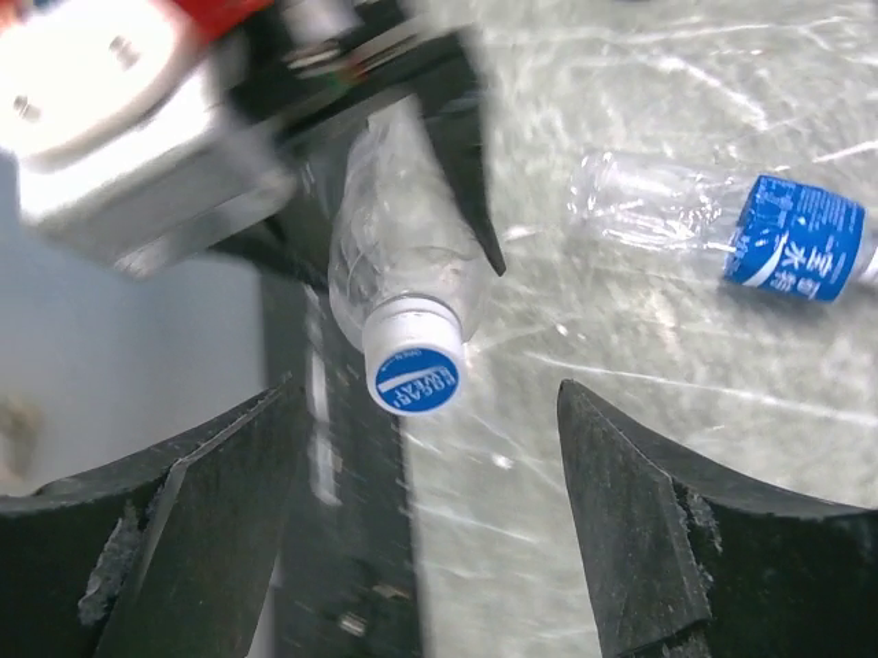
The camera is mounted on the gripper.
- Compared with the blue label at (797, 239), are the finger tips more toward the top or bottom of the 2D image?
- bottom
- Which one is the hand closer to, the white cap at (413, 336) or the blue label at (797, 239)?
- the white cap
